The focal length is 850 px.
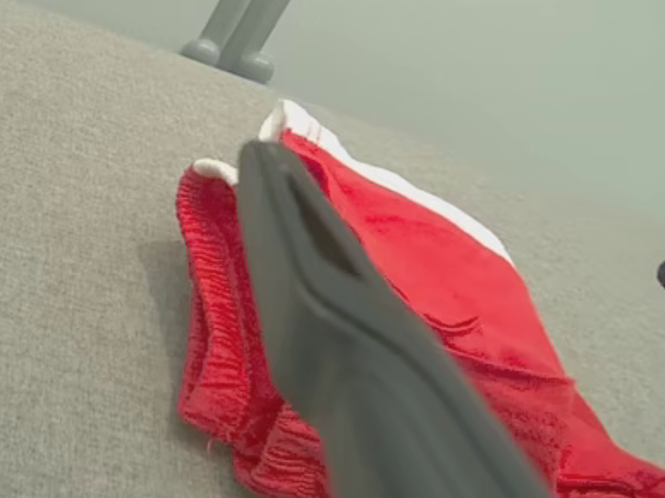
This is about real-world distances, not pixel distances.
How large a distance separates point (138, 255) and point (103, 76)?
0.130m

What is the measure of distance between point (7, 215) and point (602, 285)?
359mm

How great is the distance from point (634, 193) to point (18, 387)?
984mm

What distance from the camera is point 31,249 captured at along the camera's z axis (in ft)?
0.929

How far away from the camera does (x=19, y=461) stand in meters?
0.230

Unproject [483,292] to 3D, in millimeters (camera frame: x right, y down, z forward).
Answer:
(51, 14, 337)

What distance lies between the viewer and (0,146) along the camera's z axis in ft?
1.023

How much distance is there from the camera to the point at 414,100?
3.113 ft

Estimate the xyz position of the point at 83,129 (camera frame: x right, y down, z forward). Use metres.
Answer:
(-0.105, -0.051, 0.355)

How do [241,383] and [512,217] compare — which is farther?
[512,217]

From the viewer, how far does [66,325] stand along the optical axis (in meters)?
0.271

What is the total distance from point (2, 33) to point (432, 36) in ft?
1.918

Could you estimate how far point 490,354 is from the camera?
1.038ft

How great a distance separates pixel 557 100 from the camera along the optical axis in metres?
1.000

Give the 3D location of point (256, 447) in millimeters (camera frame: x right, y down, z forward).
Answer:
(-22, 58, 260)

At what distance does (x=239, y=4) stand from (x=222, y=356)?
599 millimetres

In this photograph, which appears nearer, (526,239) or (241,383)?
(241,383)

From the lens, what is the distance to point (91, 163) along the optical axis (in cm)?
33.9

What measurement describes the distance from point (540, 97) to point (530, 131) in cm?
4.5

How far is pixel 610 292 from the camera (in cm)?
53.7
